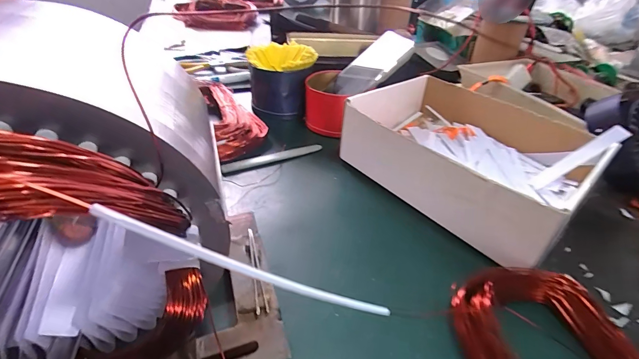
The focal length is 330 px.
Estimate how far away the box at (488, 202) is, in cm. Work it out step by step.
Endpoints: (347, 97), (559, 239)
True span ≈ 30.1 cm
Span in pixels = √((559 − 347)² + (239 − 97)²) = 255 px
Depth = focal length × true span ÷ span in pixels = 330 × 30.1 ÷ 255 = 39.0 cm
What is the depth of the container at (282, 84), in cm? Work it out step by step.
Endpoints: (289, 42), (289, 118)
True span ≈ 12.2 cm
Span in pixels = 118 − 42 = 76 px
Depth = focal length × true span ÷ span in pixels = 330 × 12.2 ÷ 76 = 53.0 cm
